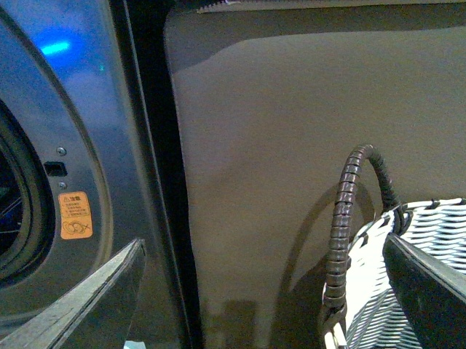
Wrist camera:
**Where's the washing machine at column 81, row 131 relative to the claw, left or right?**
left

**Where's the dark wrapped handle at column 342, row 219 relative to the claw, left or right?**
right

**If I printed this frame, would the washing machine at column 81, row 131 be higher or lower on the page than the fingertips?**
higher

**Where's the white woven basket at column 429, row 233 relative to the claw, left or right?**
right

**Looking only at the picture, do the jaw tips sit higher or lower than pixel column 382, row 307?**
higher

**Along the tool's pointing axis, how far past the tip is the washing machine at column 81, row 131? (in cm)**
~17.1 centimeters

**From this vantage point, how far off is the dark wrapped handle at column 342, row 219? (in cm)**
~17.6 centimeters

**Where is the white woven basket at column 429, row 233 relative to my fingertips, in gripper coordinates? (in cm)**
right: 20.7 centimeters, then down: 14.0 centimeters, then forward: 16.7 centimeters

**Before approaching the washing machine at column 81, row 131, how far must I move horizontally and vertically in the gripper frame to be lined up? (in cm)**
left: 14.6 centimeters, then down: 2.4 centimeters

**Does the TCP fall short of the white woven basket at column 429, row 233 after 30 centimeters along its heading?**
no

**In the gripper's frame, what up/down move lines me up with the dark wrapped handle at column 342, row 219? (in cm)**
down: 4.0 centimeters

